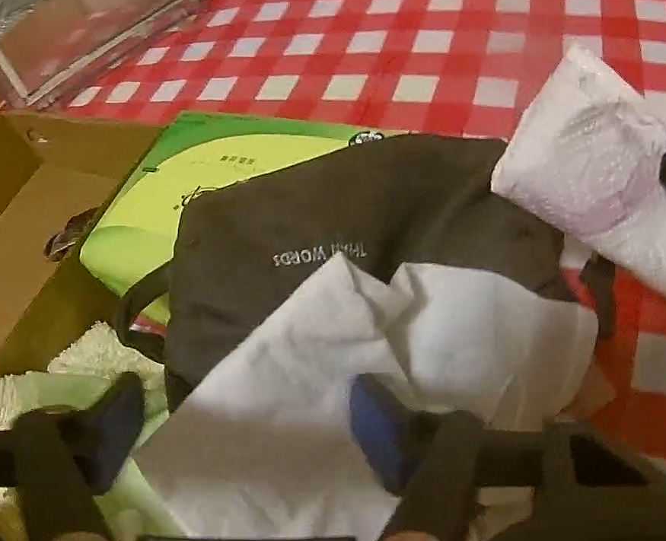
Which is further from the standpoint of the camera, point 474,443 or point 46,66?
point 46,66

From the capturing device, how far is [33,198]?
1.372ft

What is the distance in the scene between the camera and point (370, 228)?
0.625ft

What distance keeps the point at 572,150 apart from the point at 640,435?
120 mm

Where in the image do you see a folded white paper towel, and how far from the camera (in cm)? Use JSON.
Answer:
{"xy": [620, 199], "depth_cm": 17.2}

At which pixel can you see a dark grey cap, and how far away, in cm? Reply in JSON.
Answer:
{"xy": [339, 222], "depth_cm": 18.9}

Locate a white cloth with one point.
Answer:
(339, 374)

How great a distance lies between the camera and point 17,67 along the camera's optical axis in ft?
1.510

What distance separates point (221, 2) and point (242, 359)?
1.573 feet

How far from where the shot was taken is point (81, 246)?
0.831ft

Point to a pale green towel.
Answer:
(103, 374)

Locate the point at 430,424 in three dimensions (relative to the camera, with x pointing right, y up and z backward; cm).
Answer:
(1.9, -2.9, -10.4)

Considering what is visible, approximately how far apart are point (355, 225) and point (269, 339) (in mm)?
58

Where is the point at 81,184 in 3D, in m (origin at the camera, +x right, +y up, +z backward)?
(-0.194, 0.066, -0.406)

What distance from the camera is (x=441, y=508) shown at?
0.235 feet

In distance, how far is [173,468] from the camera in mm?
146

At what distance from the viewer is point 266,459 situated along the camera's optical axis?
0.155 m

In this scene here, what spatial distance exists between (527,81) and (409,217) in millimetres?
193

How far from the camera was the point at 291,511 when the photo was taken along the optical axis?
16.2cm

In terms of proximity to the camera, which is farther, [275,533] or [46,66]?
[46,66]

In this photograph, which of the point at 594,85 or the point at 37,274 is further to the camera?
the point at 37,274
